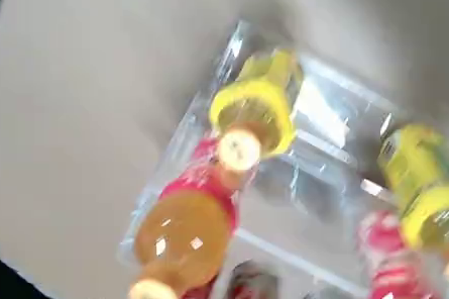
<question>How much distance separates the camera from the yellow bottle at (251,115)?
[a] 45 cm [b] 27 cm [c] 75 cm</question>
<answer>b</answer>
